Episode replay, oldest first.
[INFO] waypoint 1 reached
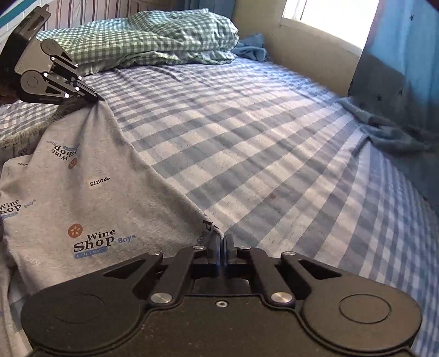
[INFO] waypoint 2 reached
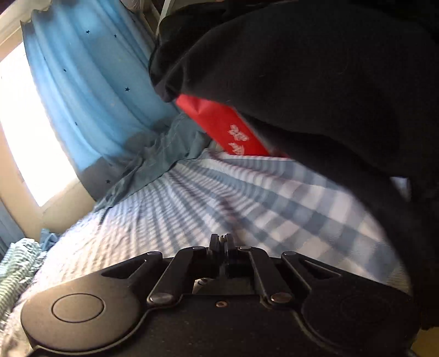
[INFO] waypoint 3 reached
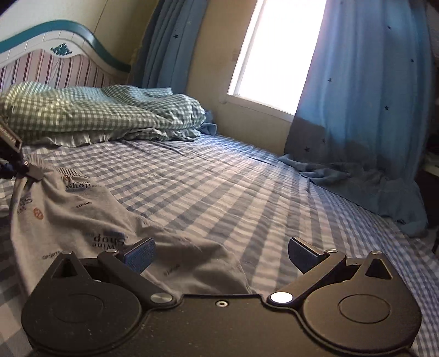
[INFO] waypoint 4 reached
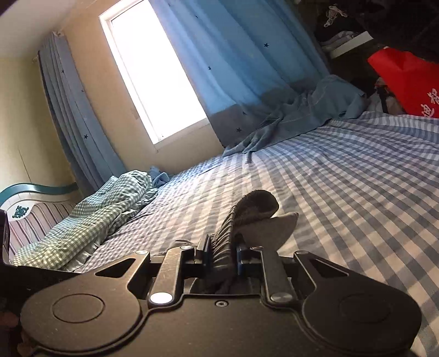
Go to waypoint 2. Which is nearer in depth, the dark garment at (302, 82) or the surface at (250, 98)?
The dark garment at (302, 82).
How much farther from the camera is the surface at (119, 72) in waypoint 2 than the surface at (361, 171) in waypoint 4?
81.3 centimetres.
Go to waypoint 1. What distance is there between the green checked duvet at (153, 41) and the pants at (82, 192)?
Roughly 56.1 centimetres.
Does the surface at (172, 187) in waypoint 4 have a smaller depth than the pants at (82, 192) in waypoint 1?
No.
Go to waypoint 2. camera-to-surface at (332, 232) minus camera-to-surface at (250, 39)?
Roughly 2.5 centimetres.
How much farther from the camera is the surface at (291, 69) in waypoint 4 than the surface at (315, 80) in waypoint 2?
108.1 centimetres.
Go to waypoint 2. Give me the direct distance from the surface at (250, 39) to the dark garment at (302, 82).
Roughly 7.7 centimetres.
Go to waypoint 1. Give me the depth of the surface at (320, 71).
Roughly 81.5 centimetres.
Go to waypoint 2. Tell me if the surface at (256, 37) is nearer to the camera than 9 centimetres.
No.
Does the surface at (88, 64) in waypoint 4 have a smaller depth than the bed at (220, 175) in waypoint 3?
No.
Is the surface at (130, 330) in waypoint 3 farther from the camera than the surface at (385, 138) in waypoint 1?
No.
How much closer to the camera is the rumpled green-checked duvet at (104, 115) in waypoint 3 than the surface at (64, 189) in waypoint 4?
83.8 centimetres.
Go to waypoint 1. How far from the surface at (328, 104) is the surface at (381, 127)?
Roughly 21.2 centimetres.
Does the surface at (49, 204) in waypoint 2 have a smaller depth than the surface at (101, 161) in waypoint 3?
No.
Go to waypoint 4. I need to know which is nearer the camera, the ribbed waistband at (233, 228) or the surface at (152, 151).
The ribbed waistband at (233, 228).
